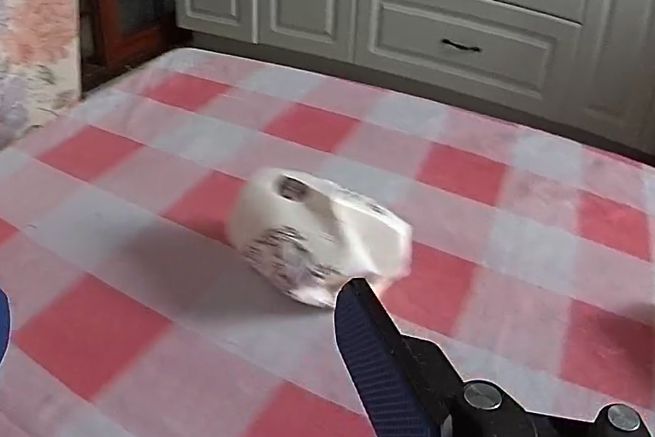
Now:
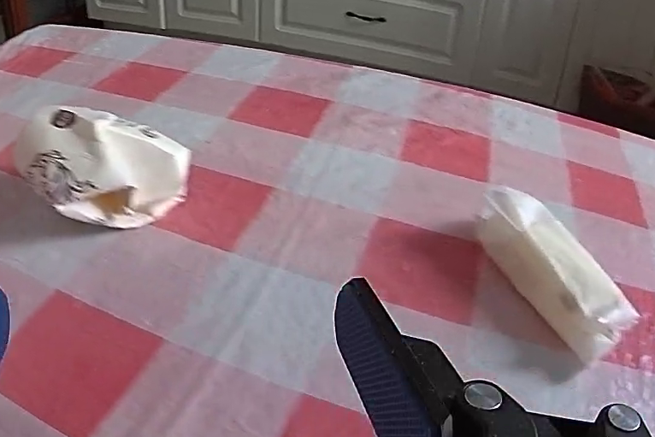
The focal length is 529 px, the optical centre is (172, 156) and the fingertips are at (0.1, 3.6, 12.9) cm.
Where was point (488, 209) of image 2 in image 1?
out of view
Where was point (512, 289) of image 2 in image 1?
out of view
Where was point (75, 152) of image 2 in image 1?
[313, 231]
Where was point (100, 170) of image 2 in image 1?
[343, 254]
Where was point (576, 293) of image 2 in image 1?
out of view
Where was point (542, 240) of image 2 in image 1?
out of view
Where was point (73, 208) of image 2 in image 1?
[309, 292]
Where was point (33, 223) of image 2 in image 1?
[238, 298]
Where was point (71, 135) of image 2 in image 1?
[303, 209]
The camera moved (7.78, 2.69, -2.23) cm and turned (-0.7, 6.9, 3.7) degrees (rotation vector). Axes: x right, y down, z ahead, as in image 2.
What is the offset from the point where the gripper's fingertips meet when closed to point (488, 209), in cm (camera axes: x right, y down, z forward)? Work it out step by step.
Same point in image 1: out of view, so can't triangulate
Estimated depth ≈ 21.4 cm
Right of the camera ≈ 14.8 cm
Down from the camera ≈ 2.5 cm
From the fingertips = (right, down, depth) - fingertips = (14.8, 2.5, 21.4) - (0.1, 3.6, 12.9) = (14.7, -1.1, 8.5) cm
Between the fingers? no
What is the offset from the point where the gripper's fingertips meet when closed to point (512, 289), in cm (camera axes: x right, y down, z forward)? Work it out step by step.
Same point in image 1: out of view, so can't triangulate
Estimated depth ≈ 20.0 cm
Right of the camera ≈ 15.6 cm
Down from the camera ≈ 6.1 cm
From the fingertips = (right, down, depth) - fingertips = (15.6, 6.1, 20.0) - (0.1, 3.6, 12.9) = (15.5, 2.5, 7.1) cm
Between the fingers? no
